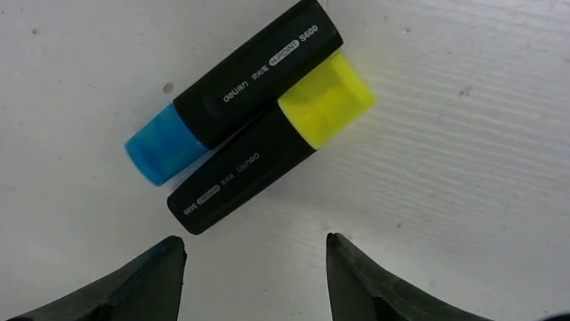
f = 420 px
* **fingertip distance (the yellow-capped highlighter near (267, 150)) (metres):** 0.04
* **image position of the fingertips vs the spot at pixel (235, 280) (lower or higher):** higher
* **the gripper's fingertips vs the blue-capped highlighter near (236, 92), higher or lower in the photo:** lower
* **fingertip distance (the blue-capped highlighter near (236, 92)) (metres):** 0.06
